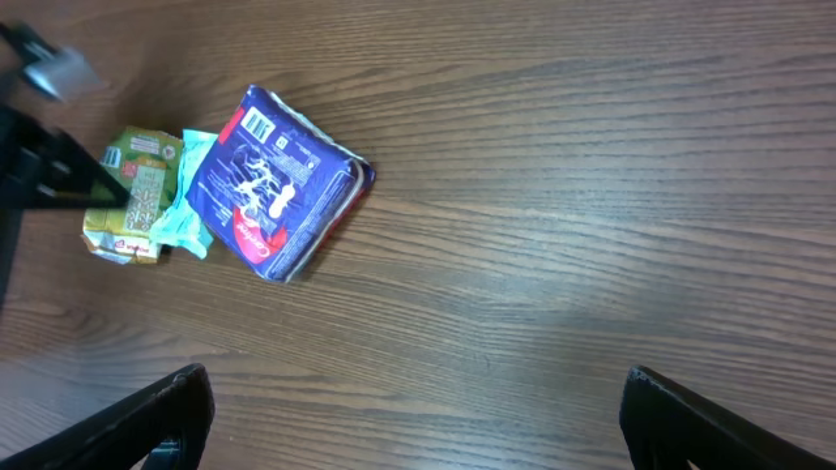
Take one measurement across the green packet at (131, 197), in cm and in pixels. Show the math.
Actual span ≈ 13.5 cm
Edge pixels: (115, 261), (149, 131)
Span in pixels = √((149 − 115)² + (261 − 131)²) = 134 px
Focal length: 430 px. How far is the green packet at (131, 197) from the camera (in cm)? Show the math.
Depth = focal length × actual span / span in pixels = 430 × 13.5 / 134 = 43.3 cm
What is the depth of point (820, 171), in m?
0.270
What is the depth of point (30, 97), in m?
0.576
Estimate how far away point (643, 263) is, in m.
0.301
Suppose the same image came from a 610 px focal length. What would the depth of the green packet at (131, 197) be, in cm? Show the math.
Depth = focal length × actual span / span in pixels = 610 × 13.5 / 134 = 61.5 cm
